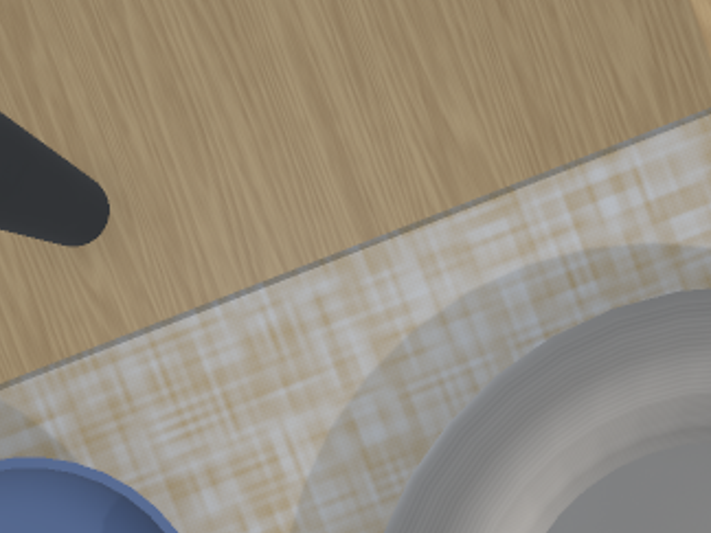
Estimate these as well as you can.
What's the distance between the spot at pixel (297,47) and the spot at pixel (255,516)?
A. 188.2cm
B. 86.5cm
B
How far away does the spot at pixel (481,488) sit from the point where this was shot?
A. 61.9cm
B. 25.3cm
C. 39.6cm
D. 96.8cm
B
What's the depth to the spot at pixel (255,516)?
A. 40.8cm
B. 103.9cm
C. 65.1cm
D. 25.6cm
D
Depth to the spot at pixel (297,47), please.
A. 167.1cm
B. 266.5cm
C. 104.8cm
C
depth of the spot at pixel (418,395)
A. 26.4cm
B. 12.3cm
A
